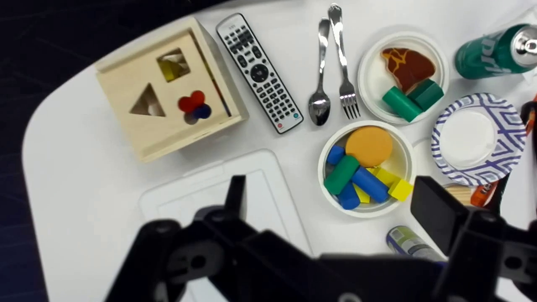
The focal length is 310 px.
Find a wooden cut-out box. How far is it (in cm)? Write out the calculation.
Pixel: (168, 92)
Edge pixels: (116, 116), (219, 65)
Size in the image = √((219 - 116)² + (116 - 65)²) = 115 px
Real size ≈ 15.0 cm
Depth = focal length · real size / size in the image = 310 · 15.0 / 115 = 40.4 cm
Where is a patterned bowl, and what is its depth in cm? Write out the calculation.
Pixel: (503, 122)
Edge pixels: (434, 160), (520, 120)
Size in the image = √((520 - 434)² + (160 - 120)²) = 95 px
Real size ≈ 14.8 cm
Depth = focal length · real size / size in the image = 310 · 14.8 / 95 = 48.3 cm
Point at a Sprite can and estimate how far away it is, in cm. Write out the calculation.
Pixel: (482, 56)
Edge pixels: (494, 32), (499, 75)
Size in the image = √((499 - 494)² + (75 - 32)²) = 43 px
Real size ≈ 6.0 cm
Depth = focal length · real size / size in the image = 310 · 6.0 / 43 = 43.3 cm
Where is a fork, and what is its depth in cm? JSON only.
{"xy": [348, 89], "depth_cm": 51.9}
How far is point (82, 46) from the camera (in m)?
1.262
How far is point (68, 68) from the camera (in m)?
1.276
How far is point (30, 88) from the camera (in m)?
1.291
